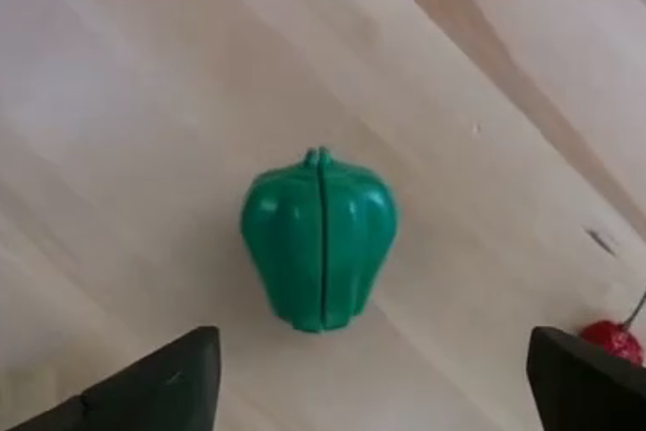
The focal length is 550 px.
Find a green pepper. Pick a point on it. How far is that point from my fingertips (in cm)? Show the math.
Where the fingertips would meet: pixel (387, 355), depth: about 11.0 cm
Green pepper: pixel (318, 262), depth: about 16.3 cm
Forward = object depth - fingertip depth = 16.3 - 11.0 = 5.3 cm
Right of the fingertips: about -1.5 cm
Down from the fingertips: about -1.8 cm
Total distance = sqrt(forward^2 + right^2 + down^2) = sqrt(5.3^2 + (-1.5)^2 + (-1.8)^2) = 5.8 cm
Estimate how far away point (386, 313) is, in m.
0.205
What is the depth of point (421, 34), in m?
0.198
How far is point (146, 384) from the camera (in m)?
0.077
